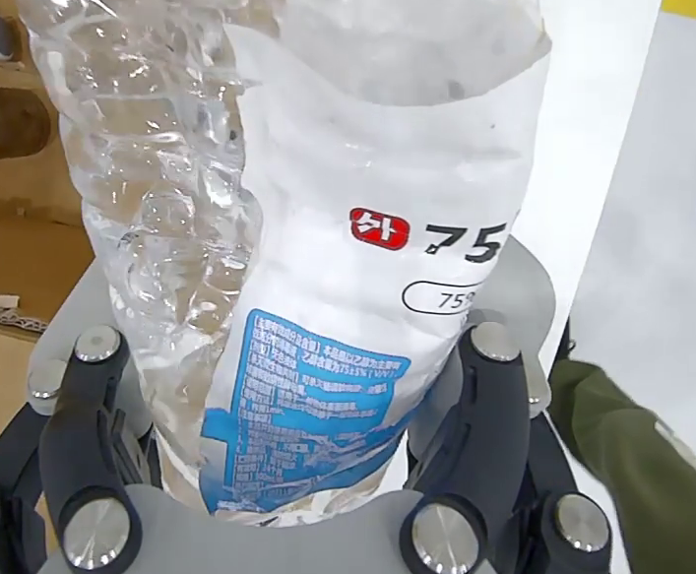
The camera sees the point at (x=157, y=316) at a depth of 8.6 cm.
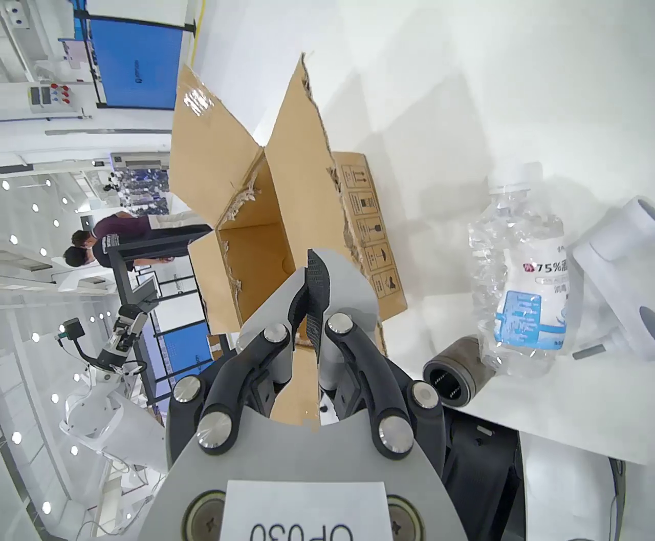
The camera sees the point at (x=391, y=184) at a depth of 33.1 cm.
